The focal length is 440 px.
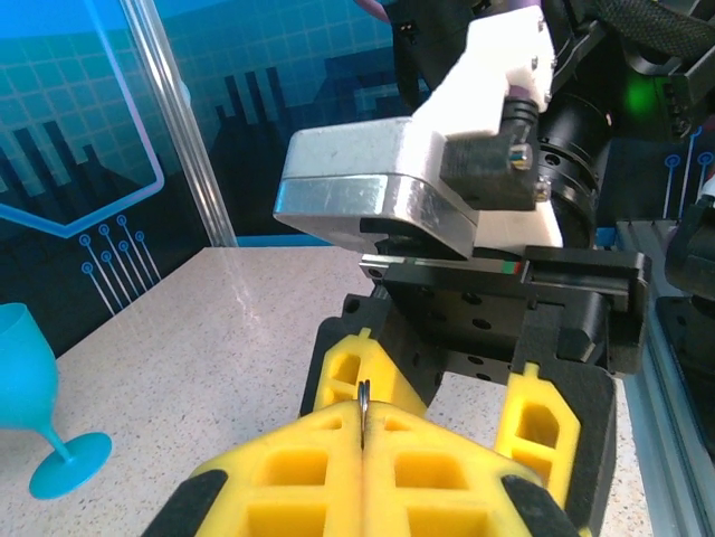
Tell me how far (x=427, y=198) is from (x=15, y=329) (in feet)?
1.28

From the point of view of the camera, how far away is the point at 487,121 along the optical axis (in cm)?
8.9

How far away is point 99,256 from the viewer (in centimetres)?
68.6

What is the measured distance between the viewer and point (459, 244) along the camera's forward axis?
0.11 meters

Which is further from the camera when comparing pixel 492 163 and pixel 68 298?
pixel 68 298

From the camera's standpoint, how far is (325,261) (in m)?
0.72

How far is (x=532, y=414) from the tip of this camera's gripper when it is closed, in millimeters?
49

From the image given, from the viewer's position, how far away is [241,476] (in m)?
0.06

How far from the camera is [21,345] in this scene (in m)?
0.35

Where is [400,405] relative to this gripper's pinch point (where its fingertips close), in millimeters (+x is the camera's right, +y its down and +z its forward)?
(14, 15, 62)

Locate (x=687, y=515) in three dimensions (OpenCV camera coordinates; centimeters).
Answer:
(21.9, 16.4, 28.6)

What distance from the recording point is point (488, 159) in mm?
88

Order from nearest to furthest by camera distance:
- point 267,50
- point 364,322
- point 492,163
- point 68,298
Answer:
point 492,163 → point 364,322 → point 68,298 → point 267,50

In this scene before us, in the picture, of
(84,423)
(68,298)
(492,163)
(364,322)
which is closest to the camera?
(492,163)

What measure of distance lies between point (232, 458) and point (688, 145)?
69.6 centimetres

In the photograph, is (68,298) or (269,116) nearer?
(68,298)

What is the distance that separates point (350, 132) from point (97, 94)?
75.1 cm

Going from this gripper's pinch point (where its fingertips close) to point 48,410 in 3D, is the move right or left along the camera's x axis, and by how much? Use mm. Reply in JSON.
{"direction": "left", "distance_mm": 281}

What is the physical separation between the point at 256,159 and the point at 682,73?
733 mm

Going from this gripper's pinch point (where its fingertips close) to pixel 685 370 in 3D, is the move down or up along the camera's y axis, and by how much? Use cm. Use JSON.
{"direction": "down", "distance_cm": 5.5}

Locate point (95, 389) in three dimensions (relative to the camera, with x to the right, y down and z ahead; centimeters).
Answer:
(-32.3, 15.0, 53.0)

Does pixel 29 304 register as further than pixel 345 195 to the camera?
Yes

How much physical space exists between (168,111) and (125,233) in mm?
239

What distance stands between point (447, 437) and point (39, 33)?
78.8cm

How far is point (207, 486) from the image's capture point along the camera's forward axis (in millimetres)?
61

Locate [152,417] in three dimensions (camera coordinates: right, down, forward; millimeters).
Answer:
(-221, 162, 466)

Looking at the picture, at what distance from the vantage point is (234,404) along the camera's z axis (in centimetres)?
46.0
